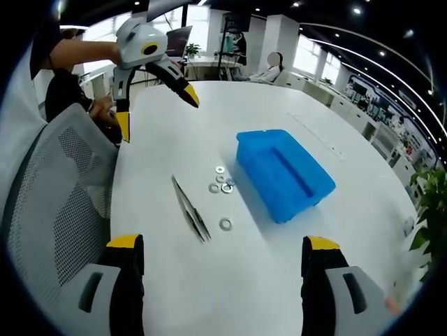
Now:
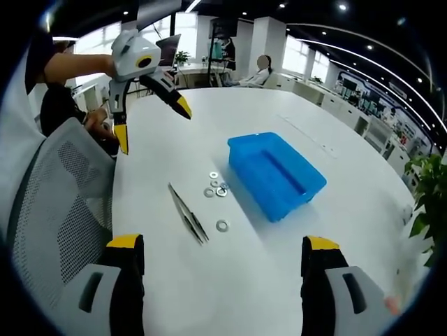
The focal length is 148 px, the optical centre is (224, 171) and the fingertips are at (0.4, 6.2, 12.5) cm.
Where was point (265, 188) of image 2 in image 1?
[273, 187]
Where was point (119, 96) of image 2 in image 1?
[123, 83]
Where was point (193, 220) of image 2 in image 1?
[196, 217]
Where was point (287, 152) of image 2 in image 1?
[297, 151]
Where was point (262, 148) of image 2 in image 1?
[272, 145]
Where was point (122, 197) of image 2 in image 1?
[122, 187]
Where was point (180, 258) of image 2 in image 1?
[180, 256]
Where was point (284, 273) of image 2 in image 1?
[286, 274]
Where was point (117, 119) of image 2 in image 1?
[120, 106]
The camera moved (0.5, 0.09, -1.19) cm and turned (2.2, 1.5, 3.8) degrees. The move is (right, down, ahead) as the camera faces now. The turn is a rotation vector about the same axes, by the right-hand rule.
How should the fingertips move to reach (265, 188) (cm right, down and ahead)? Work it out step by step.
In image 1: (273, 187)
Lens distortion: small
With the camera's turn undone = (273, 187) rotated by (-2.2, -1.5, -3.8) degrees = (270, 189)
Shift in x = 270 - 265 = 5 px, too small to triangulate
Depth ≈ 20.9 cm
Right of the camera = (x - centre x) · depth / focal length = (265 - 224) · 20.9 / 148 = 5.8 cm
Down from the camera = (y - centre y) · depth / focal length = (188 - 171) · 20.9 / 148 = 2.4 cm
From the fingertips = (right, down, depth) - fingertips = (5.8, 2.4, 20.9) - (0.4, 6.2, 12.5) = (5.4, -3.8, 8.4) cm
Would the fingertips close on that exact spot? no
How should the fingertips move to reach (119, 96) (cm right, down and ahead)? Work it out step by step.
In image 1: (123, 83)
Lens distortion: too large to triangulate
Depth ≈ 16.8 cm
Right of the camera ≈ -16.9 cm
Down from the camera ≈ -12.0 cm
From the fingertips = (right, down, depth) - fingertips = (-16.9, -12.0, 16.8) - (0.4, 6.2, 12.5) = (-17.3, -18.2, 4.3) cm
Would the fingertips close on that exact spot? no
